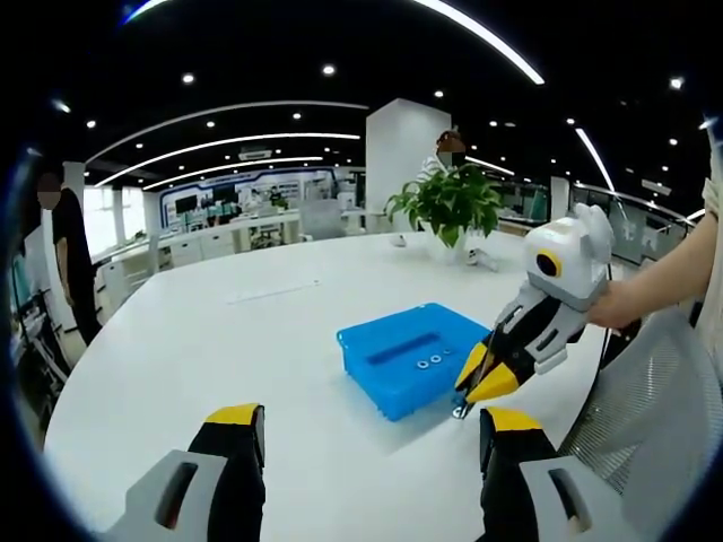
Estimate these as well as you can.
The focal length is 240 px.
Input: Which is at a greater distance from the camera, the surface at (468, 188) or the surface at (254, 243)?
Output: The surface at (254, 243).
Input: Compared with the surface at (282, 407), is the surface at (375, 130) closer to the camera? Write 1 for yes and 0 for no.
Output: 0
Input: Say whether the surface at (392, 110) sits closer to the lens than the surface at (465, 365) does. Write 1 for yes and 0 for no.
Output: 0
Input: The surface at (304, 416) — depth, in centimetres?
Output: 22 centimetres.
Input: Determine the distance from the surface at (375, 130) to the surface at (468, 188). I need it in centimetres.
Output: 305 centimetres.
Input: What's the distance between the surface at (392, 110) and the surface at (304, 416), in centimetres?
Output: 342 centimetres.
